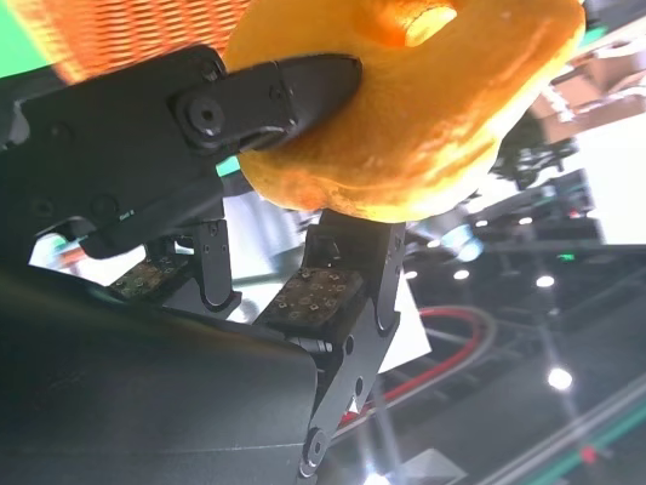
**What distance is there between the point at (550, 358) and the point at (469, 432)? I need it in m. Reply in plain English.**
The segment joining the point at (550, 358) and the point at (469, 432) has a length of 1.2 metres.

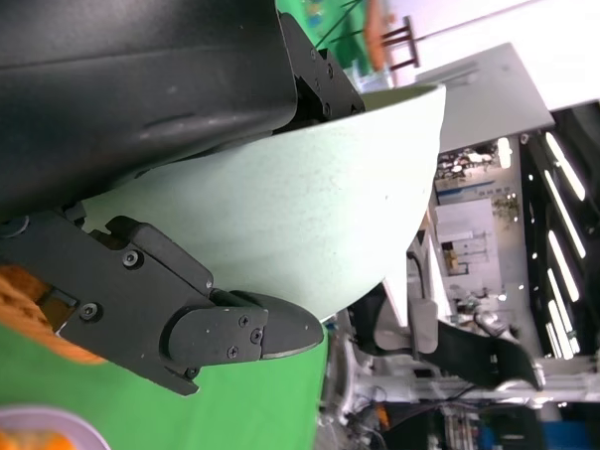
**What distance is there between the point at (241, 55) and the point at (528, 128)? I need it in m. Reply in plain English.**
The segment joining the point at (241, 55) and the point at (528, 128) has a length of 1.2 metres.

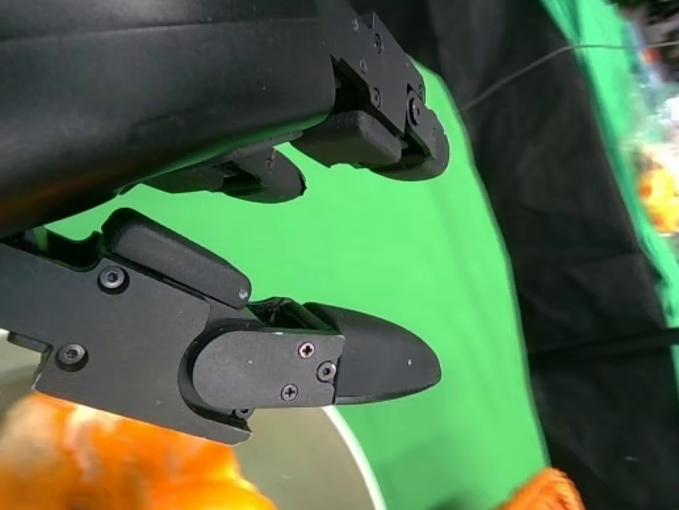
**What distance is there between the point at (440, 57) and the point at (549, 485)? I need it in m. Reply in plain English.**
The segment joining the point at (440, 57) and the point at (549, 485) has a length of 0.7 metres.

